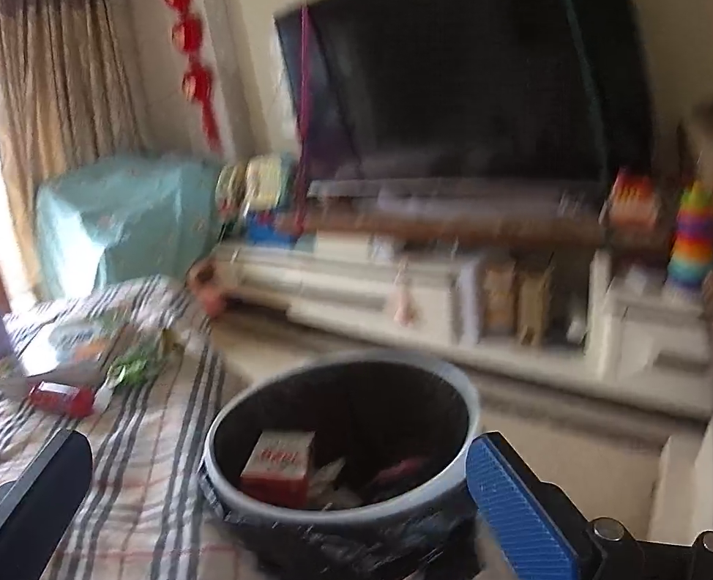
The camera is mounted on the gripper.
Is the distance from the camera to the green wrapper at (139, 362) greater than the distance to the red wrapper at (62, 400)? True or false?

True

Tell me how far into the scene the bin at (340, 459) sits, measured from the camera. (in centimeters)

37.5 cm

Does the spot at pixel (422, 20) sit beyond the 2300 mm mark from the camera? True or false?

False

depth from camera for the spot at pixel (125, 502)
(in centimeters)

27.5 cm

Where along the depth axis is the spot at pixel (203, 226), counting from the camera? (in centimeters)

189.8 cm

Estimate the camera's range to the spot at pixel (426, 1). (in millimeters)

1105 mm

